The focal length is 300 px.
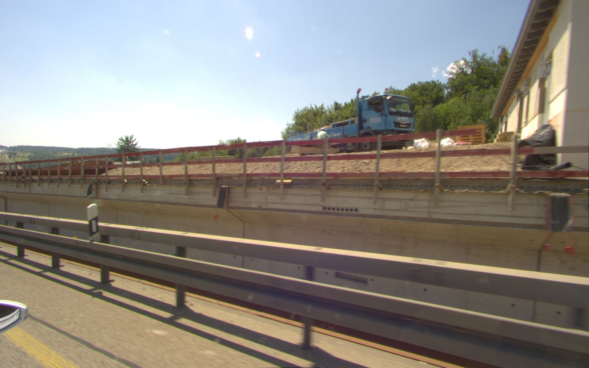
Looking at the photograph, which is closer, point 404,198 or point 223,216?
point 404,198

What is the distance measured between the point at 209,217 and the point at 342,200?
6966 mm

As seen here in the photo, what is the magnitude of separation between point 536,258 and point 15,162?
1302 inches

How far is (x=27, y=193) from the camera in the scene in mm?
23062

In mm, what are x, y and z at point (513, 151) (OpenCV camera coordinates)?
(6252, -1062, 8626)

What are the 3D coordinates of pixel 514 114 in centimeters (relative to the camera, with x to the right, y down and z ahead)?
(1152, -377, 1576)

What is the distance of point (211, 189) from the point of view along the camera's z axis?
1236 centimetres

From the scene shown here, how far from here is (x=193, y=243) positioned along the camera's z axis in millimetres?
14665

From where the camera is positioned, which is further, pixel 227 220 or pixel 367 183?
pixel 227 220

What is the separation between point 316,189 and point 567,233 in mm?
6220

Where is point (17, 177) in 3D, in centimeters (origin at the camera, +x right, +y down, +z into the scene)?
(-2217, -94, 2410)

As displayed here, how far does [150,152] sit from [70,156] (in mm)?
8321

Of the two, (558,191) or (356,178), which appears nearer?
(558,191)

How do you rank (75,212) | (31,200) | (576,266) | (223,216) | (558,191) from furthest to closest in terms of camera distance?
(31,200) > (75,212) > (223,216) > (576,266) > (558,191)

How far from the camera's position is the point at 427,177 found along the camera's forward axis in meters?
8.06

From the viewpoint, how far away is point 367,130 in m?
15.4

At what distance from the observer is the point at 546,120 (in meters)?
9.78

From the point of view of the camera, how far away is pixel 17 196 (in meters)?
26.5

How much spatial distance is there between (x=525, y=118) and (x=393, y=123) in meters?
5.20

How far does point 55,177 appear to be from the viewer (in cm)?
2018

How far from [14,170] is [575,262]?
118 feet

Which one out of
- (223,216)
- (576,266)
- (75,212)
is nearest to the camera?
(576,266)

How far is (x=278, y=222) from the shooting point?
37.9 ft
